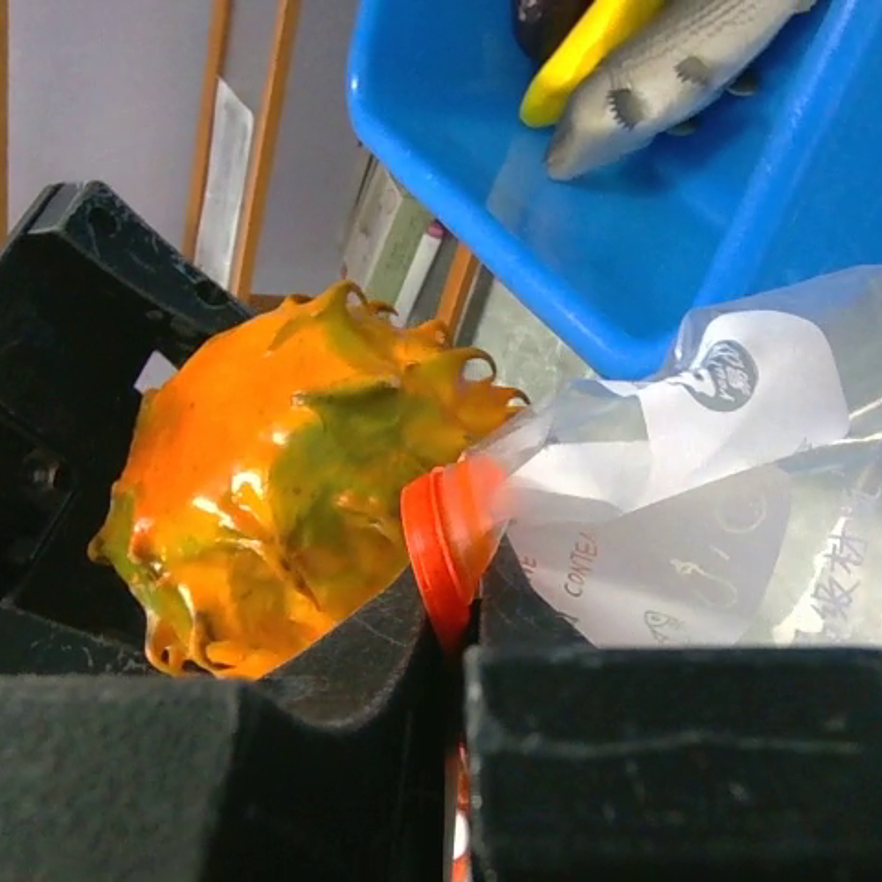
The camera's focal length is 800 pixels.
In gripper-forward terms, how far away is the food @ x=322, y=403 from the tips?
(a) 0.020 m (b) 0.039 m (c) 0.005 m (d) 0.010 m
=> a
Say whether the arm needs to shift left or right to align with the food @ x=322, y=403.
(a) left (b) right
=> a
